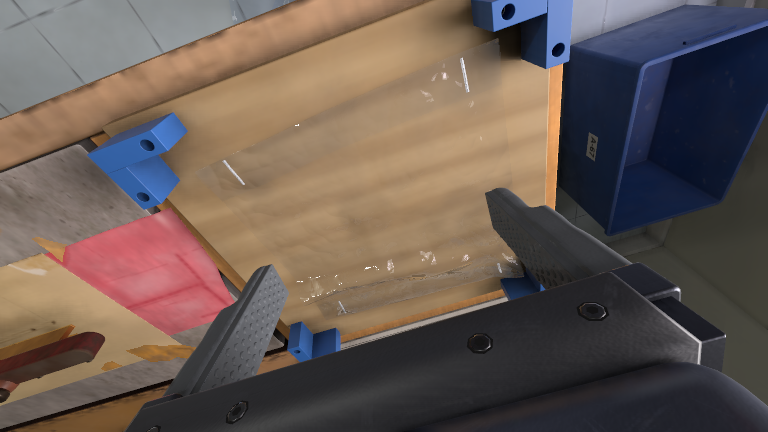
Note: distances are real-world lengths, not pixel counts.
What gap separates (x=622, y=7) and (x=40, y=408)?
1711 millimetres

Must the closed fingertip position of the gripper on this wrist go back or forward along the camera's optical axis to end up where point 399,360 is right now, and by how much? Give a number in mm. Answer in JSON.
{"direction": "back", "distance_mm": 96}

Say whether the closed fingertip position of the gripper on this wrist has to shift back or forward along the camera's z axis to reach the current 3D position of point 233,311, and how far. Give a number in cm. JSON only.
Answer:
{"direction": "back", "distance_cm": 3.1}

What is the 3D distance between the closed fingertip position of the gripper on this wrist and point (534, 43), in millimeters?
207

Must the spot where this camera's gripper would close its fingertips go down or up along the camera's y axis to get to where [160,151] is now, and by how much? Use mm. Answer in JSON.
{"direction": "up", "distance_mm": 65}

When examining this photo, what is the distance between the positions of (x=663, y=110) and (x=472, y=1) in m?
1.369

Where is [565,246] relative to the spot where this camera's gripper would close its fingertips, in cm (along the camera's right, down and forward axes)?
(5.5, -0.6, -6.4)

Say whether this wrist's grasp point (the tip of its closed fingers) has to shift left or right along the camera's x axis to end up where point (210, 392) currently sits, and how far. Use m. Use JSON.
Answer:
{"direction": "left", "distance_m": 0.038}

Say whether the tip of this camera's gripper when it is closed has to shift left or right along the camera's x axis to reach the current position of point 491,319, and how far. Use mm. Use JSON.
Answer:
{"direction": "right", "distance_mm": 23}

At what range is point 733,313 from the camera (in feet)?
4.007

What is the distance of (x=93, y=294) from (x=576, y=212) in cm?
166.3

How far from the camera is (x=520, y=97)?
0.940 feet

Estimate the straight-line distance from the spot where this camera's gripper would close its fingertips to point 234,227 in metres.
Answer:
0.243

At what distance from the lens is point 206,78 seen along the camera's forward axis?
26.2cm

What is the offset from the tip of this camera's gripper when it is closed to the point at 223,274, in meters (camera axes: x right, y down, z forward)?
(-0.209, 0.062, 0.247)

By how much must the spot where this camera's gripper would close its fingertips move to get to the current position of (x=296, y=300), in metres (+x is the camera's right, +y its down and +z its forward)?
(-0.119, 0.101, 0.266)

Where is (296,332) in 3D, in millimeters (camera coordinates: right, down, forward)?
(-125, 166, 438)

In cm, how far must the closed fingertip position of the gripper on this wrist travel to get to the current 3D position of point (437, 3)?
19.9

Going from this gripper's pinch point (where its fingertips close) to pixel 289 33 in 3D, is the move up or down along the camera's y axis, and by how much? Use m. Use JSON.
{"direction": "up", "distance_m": 0.164}

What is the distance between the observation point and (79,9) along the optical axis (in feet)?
2.613
